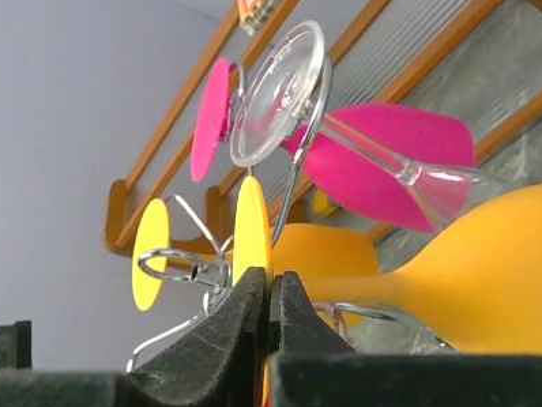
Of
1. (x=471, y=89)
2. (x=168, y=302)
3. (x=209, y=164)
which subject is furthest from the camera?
(x=168, y=302)

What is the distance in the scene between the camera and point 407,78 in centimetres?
47.0

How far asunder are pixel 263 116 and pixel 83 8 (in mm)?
697

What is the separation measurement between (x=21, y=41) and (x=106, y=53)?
0.119m

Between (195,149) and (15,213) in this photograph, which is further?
(15,213)

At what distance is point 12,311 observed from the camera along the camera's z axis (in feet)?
2.426

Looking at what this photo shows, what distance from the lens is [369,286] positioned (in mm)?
170

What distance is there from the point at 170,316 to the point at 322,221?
0.913ft

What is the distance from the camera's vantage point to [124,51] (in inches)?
33.39

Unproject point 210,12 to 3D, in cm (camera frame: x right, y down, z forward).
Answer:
(-10.1, -32.0, 91.0)

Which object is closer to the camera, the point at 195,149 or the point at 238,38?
the point at 195,149

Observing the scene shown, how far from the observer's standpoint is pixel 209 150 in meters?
0.313

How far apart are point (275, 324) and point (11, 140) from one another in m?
0.759

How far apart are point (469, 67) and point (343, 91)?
0.175m

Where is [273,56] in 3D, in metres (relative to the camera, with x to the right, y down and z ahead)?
(0.001, -0.068, 0.251)

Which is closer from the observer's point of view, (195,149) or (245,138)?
(245,138)

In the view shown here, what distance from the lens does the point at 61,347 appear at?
2.502 ft

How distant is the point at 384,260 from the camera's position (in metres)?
0.668

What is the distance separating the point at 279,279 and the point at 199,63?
17.89 inches

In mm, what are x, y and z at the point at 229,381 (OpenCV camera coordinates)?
(-6, 25, 74)

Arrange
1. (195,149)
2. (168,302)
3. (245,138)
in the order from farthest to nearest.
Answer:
(168,302) > (195,149) > (245,138)

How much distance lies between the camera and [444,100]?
2.144 ft

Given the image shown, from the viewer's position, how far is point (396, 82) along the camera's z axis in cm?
48.1
